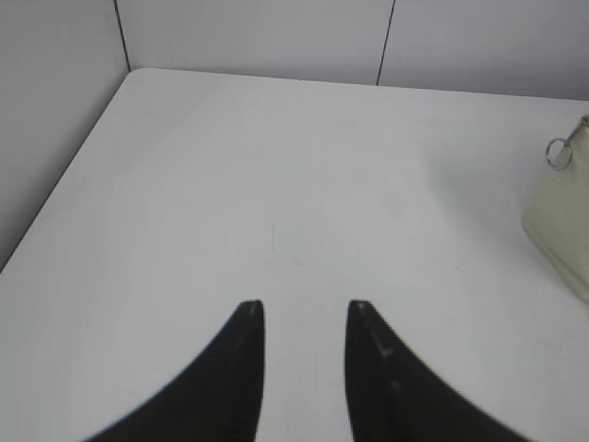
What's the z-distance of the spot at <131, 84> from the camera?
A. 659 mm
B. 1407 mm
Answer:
A
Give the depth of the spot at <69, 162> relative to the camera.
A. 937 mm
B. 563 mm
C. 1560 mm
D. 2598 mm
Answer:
B
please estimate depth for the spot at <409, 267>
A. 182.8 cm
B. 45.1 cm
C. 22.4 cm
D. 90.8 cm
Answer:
B
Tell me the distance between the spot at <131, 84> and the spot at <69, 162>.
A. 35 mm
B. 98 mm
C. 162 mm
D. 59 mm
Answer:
C
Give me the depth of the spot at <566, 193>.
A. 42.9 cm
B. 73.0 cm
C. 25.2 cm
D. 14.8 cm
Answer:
A
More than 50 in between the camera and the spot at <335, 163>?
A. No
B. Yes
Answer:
A
